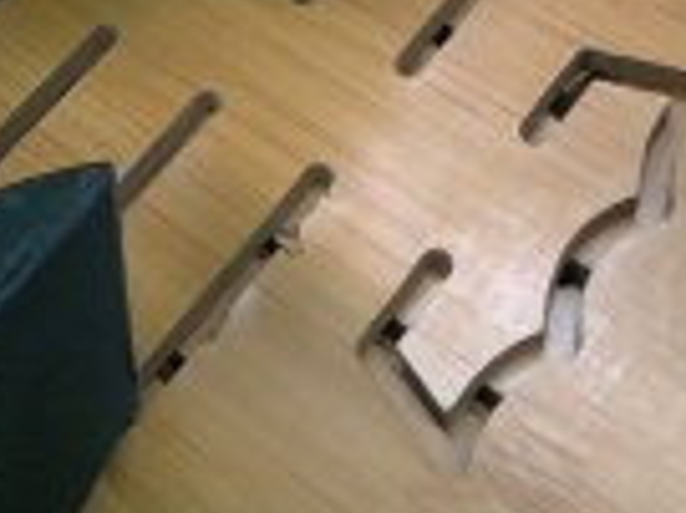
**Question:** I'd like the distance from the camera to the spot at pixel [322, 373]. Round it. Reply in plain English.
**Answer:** Estimated at 4 inches.

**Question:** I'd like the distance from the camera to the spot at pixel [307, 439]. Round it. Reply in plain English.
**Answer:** Estimated at 4 inches.

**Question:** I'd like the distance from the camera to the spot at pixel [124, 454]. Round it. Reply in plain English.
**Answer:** Estimated at 4 inches.

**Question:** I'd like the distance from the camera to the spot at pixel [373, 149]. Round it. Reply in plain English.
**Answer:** Estimated at 4 inches.

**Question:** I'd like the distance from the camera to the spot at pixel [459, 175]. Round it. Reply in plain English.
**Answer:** Estimated at 4 inches.

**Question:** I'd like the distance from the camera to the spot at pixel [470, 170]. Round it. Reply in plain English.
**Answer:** Estimated at 4 inches.

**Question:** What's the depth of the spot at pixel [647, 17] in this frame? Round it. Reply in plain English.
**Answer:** Roughly 4 inches from the viewpoint.

